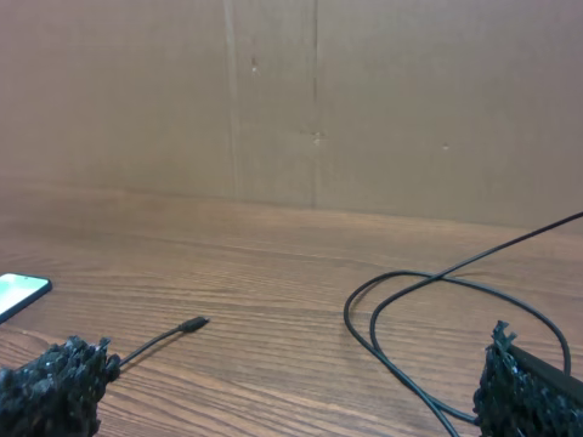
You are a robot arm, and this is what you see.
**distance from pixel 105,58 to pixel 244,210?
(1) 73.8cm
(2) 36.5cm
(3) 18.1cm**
2

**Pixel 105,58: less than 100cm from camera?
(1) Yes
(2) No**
1

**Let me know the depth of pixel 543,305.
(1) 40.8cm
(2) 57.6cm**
1

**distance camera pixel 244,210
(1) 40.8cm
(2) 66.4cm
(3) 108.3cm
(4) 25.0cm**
2

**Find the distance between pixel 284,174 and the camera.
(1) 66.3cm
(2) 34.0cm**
1

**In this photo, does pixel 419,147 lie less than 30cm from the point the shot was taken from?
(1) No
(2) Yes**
1

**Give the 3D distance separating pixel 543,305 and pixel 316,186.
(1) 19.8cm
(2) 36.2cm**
2

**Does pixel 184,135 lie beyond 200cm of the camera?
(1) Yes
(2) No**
2

